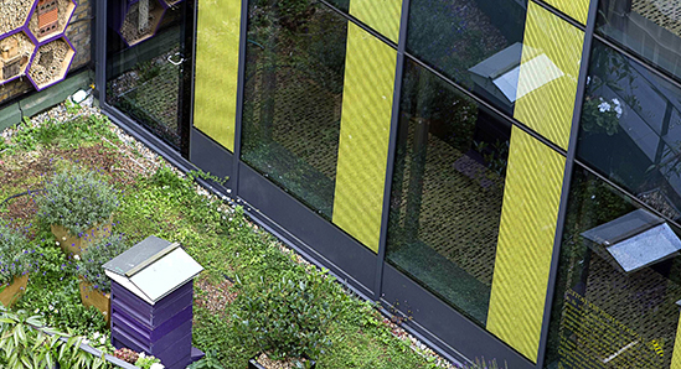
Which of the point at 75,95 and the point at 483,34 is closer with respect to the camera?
the point at 483,34

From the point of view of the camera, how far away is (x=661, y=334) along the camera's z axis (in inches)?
529

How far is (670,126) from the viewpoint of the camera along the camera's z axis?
12772 millimetres

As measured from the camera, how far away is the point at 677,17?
40.8ft

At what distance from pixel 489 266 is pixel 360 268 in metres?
1.69

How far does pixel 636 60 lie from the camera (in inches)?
505

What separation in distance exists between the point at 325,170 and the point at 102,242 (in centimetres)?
231

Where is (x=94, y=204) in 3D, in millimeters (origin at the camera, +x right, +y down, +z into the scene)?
(-2371, 197, 15733)

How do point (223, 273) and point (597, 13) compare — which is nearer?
point (597, 13)

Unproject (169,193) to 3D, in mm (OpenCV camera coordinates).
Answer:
(-1778, 96, 16954)

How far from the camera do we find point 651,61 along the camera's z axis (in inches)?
502

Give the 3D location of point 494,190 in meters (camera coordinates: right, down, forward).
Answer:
(1.35, 0.05, 14.38)

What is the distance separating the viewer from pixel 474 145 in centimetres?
1443

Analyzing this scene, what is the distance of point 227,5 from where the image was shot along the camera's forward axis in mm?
16265

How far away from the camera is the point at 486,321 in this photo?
49.1ft

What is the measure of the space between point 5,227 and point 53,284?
0.71 meters

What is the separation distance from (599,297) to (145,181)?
5466 mm

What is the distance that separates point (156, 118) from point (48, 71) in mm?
1309

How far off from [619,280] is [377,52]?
311cm

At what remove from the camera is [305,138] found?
16.0 metres

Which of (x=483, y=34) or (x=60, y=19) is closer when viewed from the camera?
(x=483, y=34)
